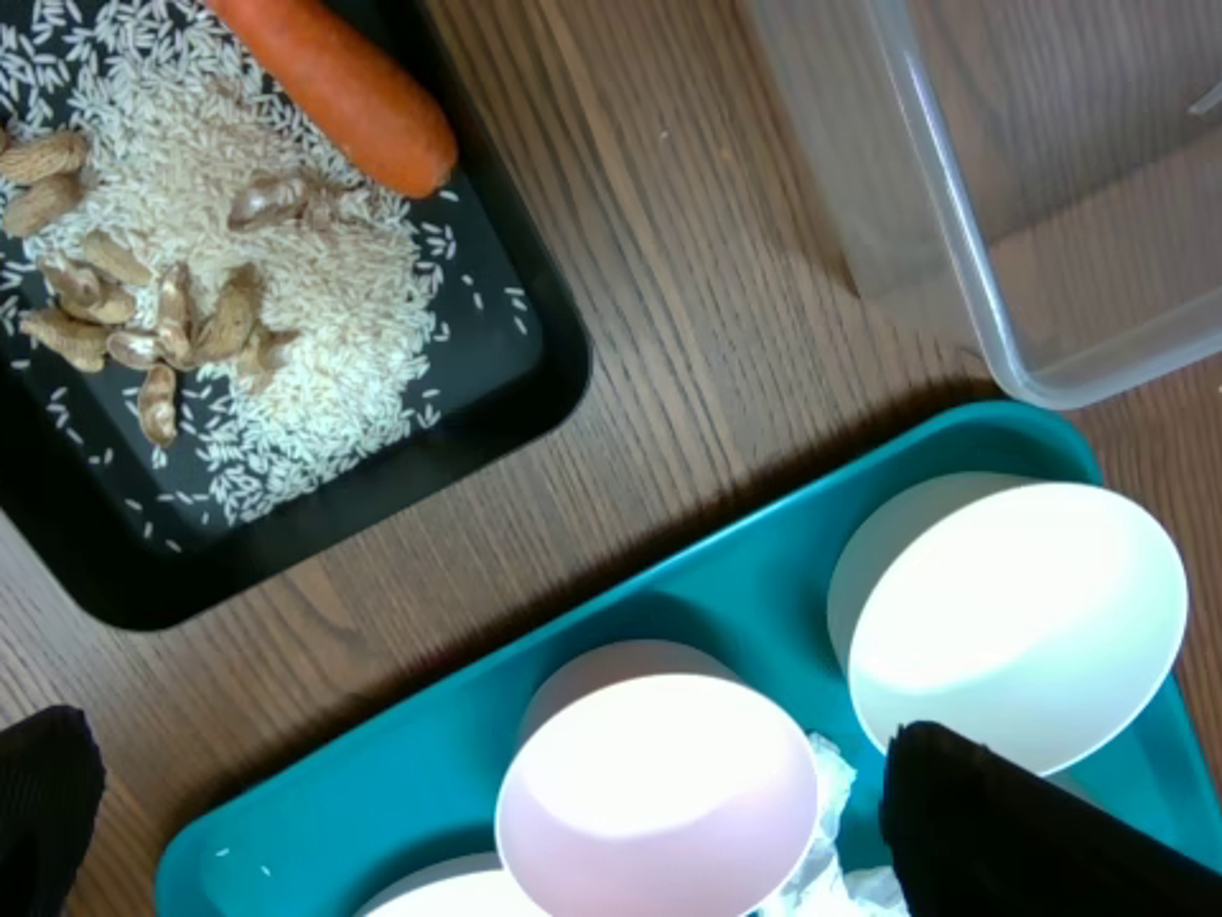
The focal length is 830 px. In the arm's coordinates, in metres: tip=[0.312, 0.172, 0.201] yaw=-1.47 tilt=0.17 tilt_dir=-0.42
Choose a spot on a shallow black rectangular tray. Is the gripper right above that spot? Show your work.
Shallow black rectangular tray: pixel (518, 360)
Where the gripper would land: (443, 376)
Offset right in the image ≈ 0.026 m
Offset up in the image ≈ 0.005 m
Image right, in the arm's axes = (cos(yaw), sin(yaw)) = (cos(-1.47), sin(-1.47)) = (0.101, -0.995)
Image up, in the arm's axes = (-sin(yaw), cos(yaw)) = (0.995, 0.101)
Move = offset right * image right + offset up * image up = 0.026 * (0.101, -0.995) + 0.005 * (0.995, 0.101) = (0.008, -0.025) m
Goal = tip + move = (0.312, 0.172) + (0.008, -0.025) = (0.320, 0.147) m
Distance to move = sqrt(0.008^2 + (-0.025)^2) = 0.026 m
Lined up (within 0.02 m)? 0.026 >= 0.02, so no
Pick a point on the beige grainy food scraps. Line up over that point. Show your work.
Beige grainy food scraps: pixel (164, 284)
Where the gripper would land: (443, 376)
Offset right in the image ≈ -0.090 m
Offset up in the image ≈ 0.032 m
Image right, in the arm's axes = (cos(yaw), sin(yaw)) = (cos(-1.47), sin(-1.47)) = (0.101, -0.995)
Image up, in the arm's axes = (-sin(yaw), cos(yaw)) = (0.995, 0.101)
Move = offset right * image right + offset up * image up = -0.090 * (0.101, -0.995) + 0.032 * (0.995, 0.101) = (0.023, 0.093) m
Goal = tip + move = (0.312, 0.172) + (0.023, 0.093) = (0.335, 0.265) m
Distance to move = sqrt(0.023^2 + 0.093^2) = 0.096 m
Already lined up (within 0.02 m)? 0.096 >= 0.02, so no
